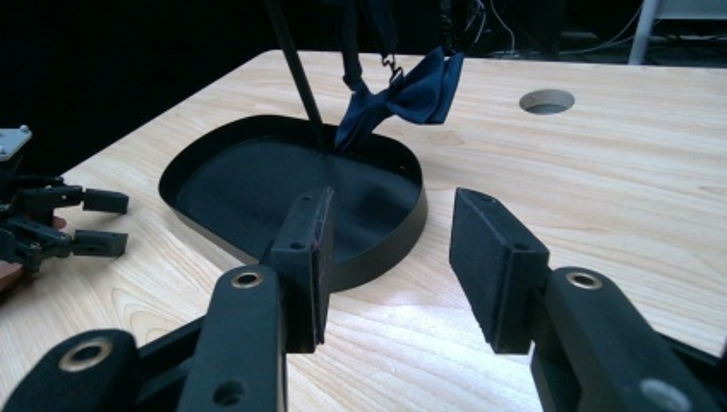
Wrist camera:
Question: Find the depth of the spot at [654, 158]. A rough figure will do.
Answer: 28 centimetres.

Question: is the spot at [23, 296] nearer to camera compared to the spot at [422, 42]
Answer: Yes.

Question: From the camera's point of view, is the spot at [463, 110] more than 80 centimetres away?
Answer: No.

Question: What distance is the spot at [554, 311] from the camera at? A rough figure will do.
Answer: 7 centimetres.

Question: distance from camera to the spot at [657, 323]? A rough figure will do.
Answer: 20 centimetres.

